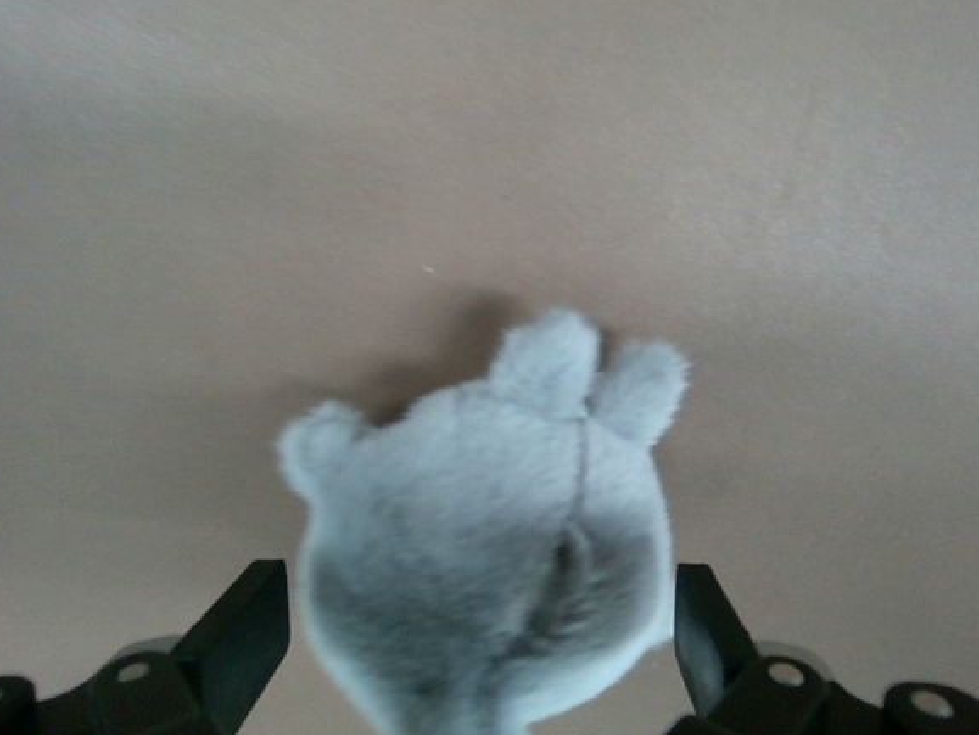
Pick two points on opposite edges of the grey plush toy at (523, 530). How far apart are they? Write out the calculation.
True size ≈ 8.4 cm
Edge pixels: (306, 530), (669, 530)
Size in the image = 669 - 306 = 363 px
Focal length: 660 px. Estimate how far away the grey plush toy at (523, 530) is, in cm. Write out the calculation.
Depth = focal length * true size / size in the image = 660 * 8.4 / 363 = 15.3 cm
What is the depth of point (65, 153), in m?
0.163
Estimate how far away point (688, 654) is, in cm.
13.7
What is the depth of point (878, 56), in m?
0.171
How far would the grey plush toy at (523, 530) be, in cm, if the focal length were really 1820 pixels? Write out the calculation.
Depth = focal length * true size / size in the image = 1820 * 8.4 / 363 = 42.1 cm
